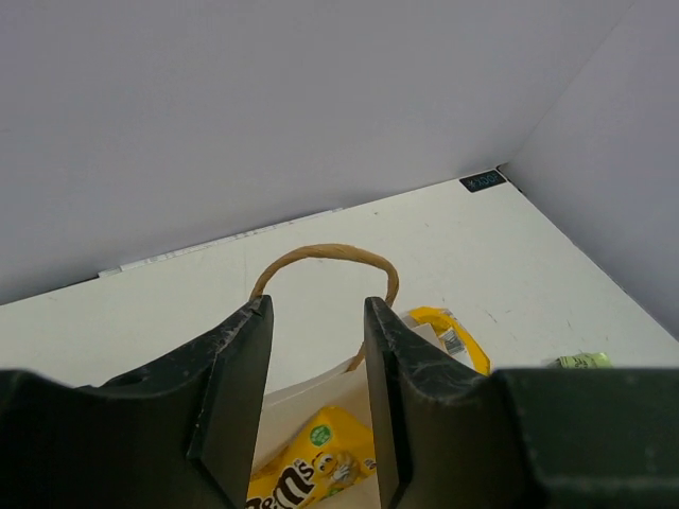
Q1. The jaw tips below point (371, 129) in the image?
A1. yes

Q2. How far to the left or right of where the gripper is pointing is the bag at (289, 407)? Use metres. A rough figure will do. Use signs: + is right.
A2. -0.02

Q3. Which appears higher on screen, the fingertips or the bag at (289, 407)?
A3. the fingertips

